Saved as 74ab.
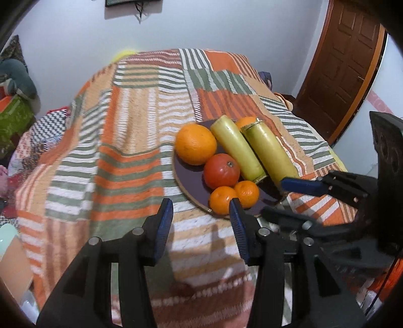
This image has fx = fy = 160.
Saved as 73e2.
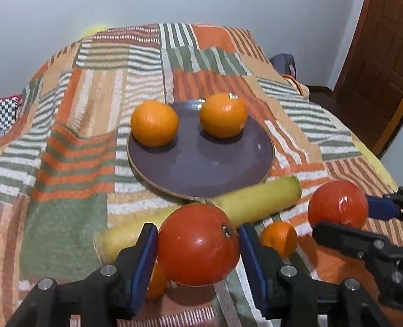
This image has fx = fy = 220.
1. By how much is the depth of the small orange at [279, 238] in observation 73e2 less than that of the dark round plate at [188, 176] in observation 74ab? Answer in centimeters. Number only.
3.3
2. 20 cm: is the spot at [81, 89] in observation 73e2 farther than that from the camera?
yes
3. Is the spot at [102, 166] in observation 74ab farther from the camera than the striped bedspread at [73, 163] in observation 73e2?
no
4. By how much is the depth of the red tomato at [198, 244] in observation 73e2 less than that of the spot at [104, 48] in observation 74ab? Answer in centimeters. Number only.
61.3
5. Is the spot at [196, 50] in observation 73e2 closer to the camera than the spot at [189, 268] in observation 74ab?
no
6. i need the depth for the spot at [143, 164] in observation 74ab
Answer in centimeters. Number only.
23.3
